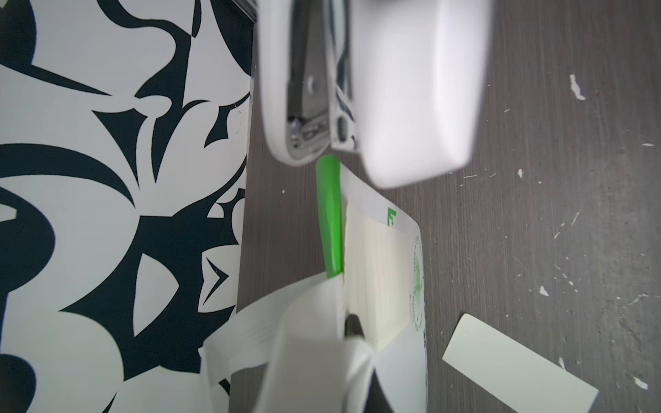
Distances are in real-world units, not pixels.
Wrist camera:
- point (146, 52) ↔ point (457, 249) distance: 56.7 centimeters.
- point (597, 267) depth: 25.9 centimeters.
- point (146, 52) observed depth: 38.3 centimeters.
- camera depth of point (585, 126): 27.5 centimeters.
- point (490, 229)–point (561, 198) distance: 8.2 centimeters.
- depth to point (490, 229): 30.6 centimeters.
